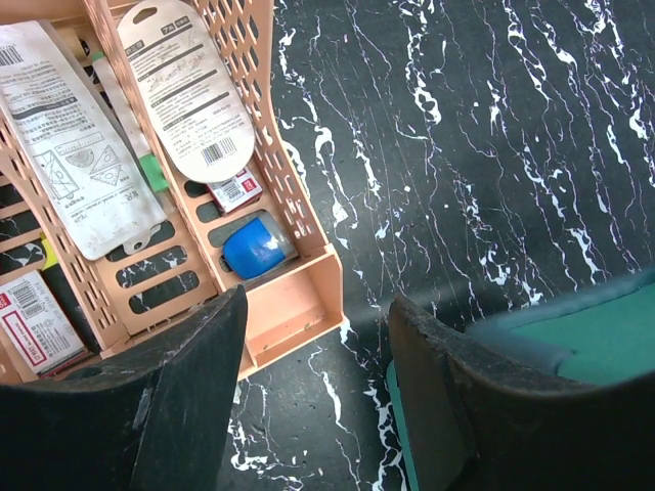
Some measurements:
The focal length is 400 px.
(1) How far into the scene is pixel x=443, y=355, counting from the camera?
Solution: Around 8.7cm.
(2) For this image, is the camera closer to pixel x=169, y=201 or not, when compared with pixel x=552, y=99? True or false?
Solution: True.
(3) How far would I have to move to get from pixel x=552, y=99 to pixel x=470, y=97 in a straight line?
Solution: Around 12.0cm.
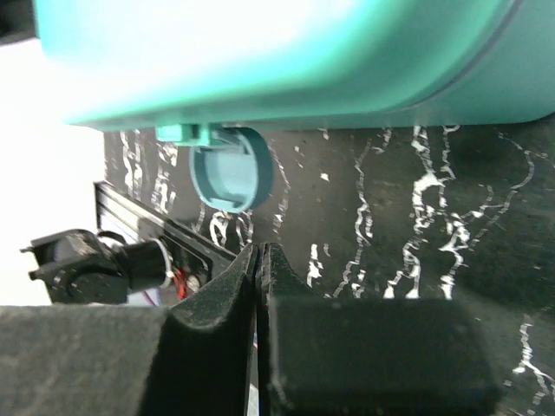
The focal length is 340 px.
(4) How far into the scene is pixel x=208, y=26, counting from the camera?
Solution: Around 6.8cm.
(5) For this image, is the camera closer to pixel x=113, y=165 or not, when compared with pixel x=380, y=181? True or false?
Solution: False.
(6) How far would I have to move to get from pixel x=502, y=230 to pixel x=208, y=26 in a straight line?
Solution: Around 16.6cm.
